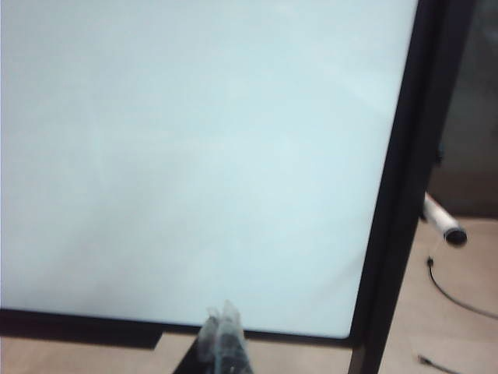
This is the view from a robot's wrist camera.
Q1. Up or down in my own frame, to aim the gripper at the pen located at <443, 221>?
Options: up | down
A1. down

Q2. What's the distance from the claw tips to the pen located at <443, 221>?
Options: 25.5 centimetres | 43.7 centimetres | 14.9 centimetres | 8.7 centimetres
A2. 25.5 centimetres

